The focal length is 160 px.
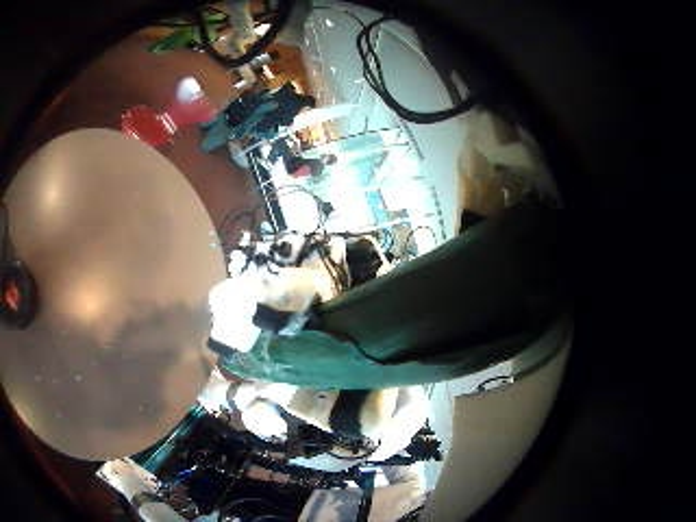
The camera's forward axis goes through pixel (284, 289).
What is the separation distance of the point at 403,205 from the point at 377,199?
68.0 cm

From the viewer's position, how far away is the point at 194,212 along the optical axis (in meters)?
0.522

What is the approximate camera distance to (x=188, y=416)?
1.305 ft

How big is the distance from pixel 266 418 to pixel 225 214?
2092mm

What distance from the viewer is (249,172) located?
2639 millimetres

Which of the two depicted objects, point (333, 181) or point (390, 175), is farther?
point (333, 181)

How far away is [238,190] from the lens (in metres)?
2.206

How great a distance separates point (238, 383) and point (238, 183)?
2.714 metres

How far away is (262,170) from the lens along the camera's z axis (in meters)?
2.783

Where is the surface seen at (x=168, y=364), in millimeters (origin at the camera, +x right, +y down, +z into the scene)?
(-303, 198, 348)

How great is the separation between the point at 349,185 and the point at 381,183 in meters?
0.763

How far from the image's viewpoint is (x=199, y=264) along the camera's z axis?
514mm

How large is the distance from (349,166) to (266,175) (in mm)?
1920

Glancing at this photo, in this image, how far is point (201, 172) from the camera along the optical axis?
1521mm

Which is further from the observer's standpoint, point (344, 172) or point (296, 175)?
point (344, 172)

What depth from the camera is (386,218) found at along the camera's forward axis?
3.261 meters

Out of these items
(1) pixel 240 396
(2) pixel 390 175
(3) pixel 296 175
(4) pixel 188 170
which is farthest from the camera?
(2) pixel 390 175

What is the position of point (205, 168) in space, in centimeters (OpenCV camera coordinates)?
(-96.5, -149.4, 159.0)

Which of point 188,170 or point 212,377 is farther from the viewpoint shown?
point 188,170

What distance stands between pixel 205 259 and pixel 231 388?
0.444 meters

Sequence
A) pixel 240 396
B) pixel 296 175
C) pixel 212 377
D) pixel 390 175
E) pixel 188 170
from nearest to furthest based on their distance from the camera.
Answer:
pixel 240 396 → pixel 212 377 → pixel 188 170 → pixel 296 175 → pixel 390 175

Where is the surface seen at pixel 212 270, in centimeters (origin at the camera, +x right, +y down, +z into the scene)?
(-26.2, -6.8, 56.5)

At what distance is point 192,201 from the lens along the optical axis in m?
0.515
